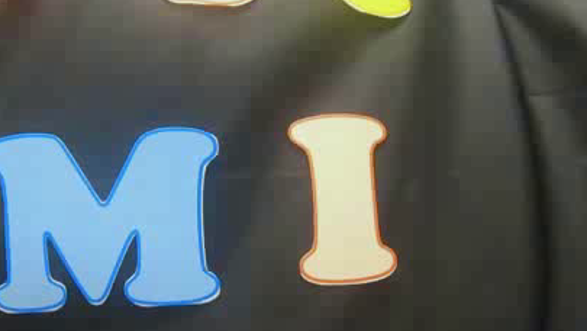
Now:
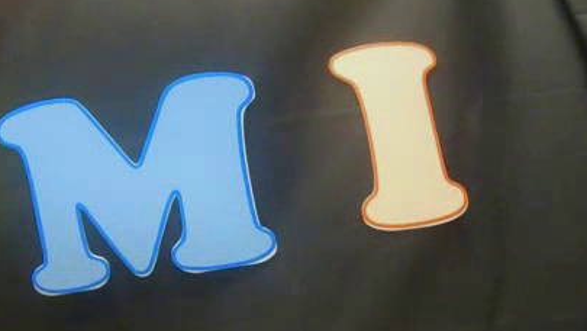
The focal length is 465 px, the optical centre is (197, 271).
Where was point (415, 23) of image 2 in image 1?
[375, 97]
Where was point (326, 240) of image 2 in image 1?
[266, 288]
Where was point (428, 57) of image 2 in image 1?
[379, 131]
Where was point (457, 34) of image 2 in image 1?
[412, 109]
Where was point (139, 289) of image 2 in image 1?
[91, 316]
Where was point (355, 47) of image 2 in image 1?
[316, 115]
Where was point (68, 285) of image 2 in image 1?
[26, 305]
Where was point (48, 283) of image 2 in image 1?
[8, 301]
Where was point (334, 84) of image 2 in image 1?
[290, 149]
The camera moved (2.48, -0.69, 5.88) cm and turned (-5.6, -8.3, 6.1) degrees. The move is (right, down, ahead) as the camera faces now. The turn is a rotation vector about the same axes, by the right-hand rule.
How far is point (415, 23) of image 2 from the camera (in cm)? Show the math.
Match in image 1: (375, 97)
Lens distortion: too large to triangulate
Depth by eye ≈ 53.0 cm
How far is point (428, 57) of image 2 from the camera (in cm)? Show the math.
Match in image 1: (379, 131)
Lens distortion: too large to triangulate
Depth by eye ≈ 53.9 cm
